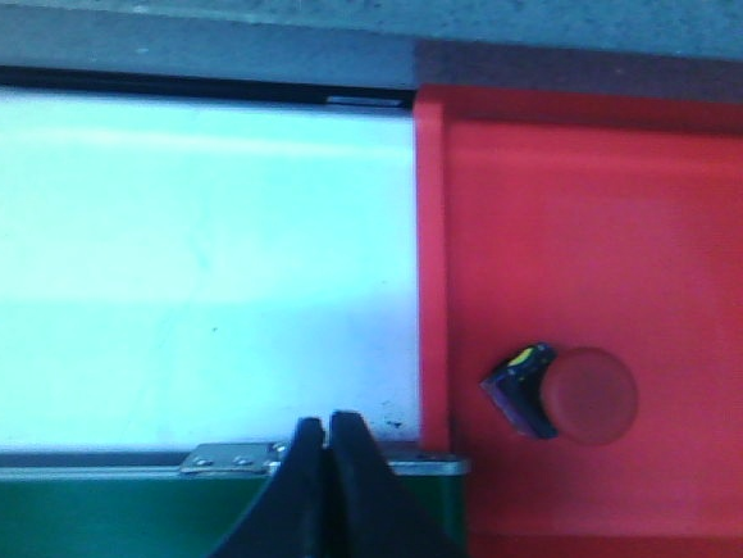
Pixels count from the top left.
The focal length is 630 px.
check: width of the dark red-capped button at pixel (x=587, y=385) < 7.6 cm? Return a boolean.
True

From where this photo was taken, how far away is the dark red-capped button at pixel (x=587, y=385)? Answer in centimeters. Just the number.
24.4

i need the depth for the red tray at pixel (x=582, y=217)
Answer in centimeters. Just the number.
33.6

